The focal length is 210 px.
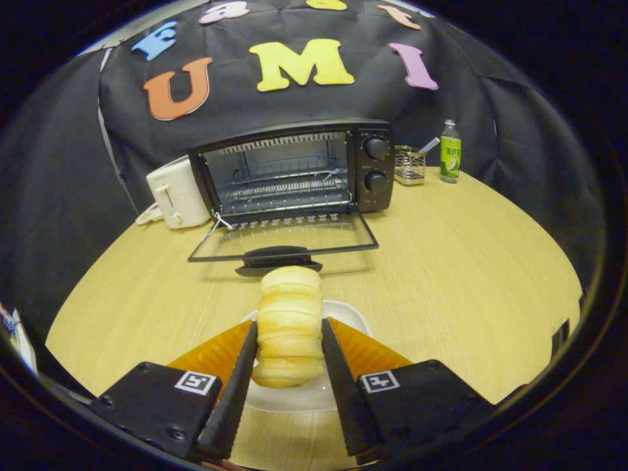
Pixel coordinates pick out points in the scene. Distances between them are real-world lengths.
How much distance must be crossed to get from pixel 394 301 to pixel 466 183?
1.780ft

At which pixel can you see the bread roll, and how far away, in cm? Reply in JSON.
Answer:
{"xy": [289, 327], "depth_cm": 12.1}

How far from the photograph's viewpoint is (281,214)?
1.178 ft

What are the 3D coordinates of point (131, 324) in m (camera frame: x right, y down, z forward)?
(-0.254, 0.143, 0.192)

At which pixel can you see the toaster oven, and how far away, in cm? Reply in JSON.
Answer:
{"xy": [292, 170], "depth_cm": 51.2}

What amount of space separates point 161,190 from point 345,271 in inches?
14.64

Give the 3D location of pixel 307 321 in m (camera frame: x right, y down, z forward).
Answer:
(-0.003, 0.063, 0.126)

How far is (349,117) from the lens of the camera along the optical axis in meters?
0.62

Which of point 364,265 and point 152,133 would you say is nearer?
point 364,265

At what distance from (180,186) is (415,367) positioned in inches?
17.48

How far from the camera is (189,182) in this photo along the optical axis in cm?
34.9

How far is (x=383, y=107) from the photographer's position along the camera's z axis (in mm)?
603

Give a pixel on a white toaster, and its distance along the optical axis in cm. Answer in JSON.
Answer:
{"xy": [176, 193], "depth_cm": 35.0}

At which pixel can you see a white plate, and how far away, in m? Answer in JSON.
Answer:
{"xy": [348, 313], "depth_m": 0.210}

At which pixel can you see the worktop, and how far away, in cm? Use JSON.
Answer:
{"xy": [456, 288], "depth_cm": 22.2}

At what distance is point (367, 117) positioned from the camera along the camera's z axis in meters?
0.62

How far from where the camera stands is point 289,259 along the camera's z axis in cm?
24.4

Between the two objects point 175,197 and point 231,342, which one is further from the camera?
point 175,197

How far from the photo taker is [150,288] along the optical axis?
0.839 feet

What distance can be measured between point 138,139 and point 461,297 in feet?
3.60

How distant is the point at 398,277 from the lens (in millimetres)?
252
